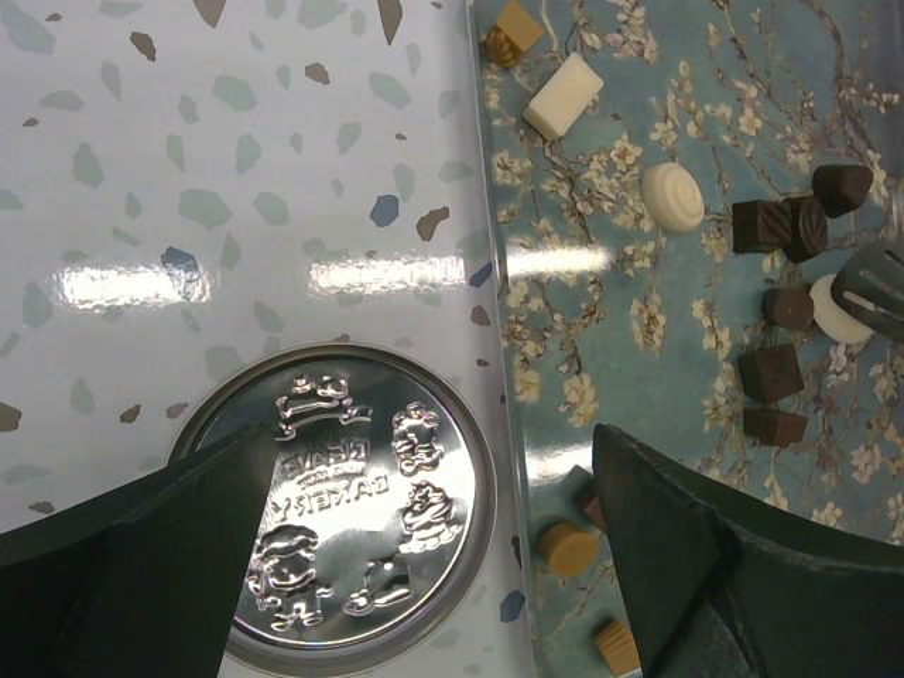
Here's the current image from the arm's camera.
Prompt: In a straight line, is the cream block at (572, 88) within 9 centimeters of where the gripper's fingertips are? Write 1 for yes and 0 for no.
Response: 0

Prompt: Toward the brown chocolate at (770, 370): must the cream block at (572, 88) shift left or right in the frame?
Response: right

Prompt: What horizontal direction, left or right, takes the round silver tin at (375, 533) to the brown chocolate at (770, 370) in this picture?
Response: right

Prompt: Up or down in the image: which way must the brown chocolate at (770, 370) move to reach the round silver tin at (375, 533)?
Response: down

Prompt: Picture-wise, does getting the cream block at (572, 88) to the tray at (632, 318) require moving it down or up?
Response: down

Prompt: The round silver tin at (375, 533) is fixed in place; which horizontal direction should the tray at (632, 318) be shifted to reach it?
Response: left

